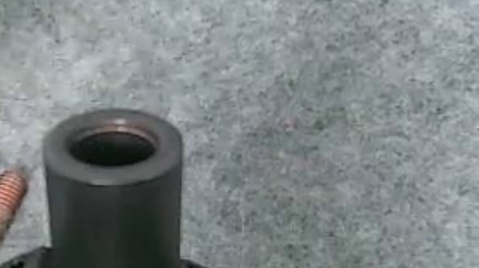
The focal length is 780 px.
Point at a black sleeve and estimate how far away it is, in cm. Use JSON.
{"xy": [113, 210], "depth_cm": 10.8}
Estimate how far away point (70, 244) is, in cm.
11.5
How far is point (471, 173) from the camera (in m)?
0.223
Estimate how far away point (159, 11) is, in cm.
26.6
